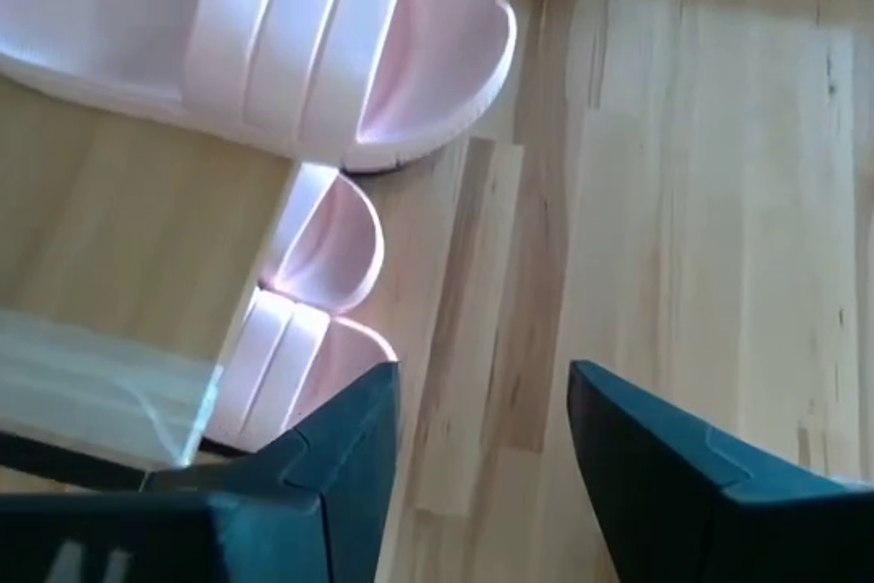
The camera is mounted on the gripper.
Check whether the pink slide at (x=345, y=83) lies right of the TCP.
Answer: No
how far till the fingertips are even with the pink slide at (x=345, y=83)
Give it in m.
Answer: 0.124 m from the fingertips.
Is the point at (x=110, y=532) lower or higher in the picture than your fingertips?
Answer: The point at (x=110, y=532) is lower in the picture.
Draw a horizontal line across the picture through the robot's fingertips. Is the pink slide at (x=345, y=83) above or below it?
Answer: The pink slide at (x=345, y=83) appears above the robot's fingertips in the picture.
